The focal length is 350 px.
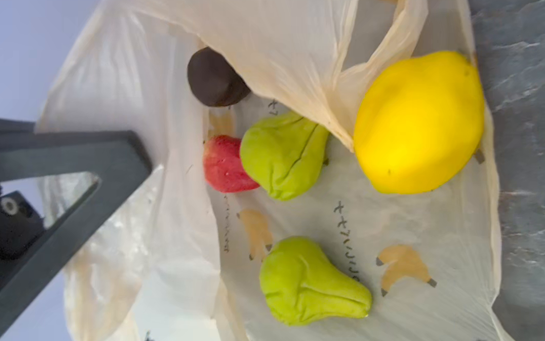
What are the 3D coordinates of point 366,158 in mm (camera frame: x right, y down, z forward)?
(58, -7, 206)

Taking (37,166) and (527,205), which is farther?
(527,205)

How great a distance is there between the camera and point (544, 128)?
0.177m

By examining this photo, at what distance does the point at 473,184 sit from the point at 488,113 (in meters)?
0.043

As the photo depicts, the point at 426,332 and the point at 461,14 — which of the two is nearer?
the point at 461,14

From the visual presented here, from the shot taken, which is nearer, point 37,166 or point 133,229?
point 37,166

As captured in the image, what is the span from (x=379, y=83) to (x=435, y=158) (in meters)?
0.052

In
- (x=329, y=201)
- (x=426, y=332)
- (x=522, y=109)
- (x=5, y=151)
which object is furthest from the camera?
(x=329, y=201)

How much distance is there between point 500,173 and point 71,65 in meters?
0.223

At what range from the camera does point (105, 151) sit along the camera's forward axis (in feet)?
0.381

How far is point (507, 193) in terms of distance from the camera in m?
0.194

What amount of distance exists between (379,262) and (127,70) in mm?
216

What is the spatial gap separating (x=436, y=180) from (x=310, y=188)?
115mm

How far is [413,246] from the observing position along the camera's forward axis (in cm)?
24.2

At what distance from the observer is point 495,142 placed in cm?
19.7

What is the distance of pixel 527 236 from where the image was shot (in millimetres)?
188

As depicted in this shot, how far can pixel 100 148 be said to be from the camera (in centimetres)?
11.5

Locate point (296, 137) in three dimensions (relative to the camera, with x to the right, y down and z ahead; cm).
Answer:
(2.0, -2.5, 27.2)

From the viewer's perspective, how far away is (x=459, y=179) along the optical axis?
215mm

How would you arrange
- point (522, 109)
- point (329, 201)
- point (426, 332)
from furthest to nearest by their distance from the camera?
point (329, 201) → point (426, 332) → point (522, 109)

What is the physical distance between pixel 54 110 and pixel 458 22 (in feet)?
0.722

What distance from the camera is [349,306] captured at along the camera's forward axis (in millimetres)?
264

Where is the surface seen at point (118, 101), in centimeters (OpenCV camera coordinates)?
(-5.3, -2.3, 12.9)
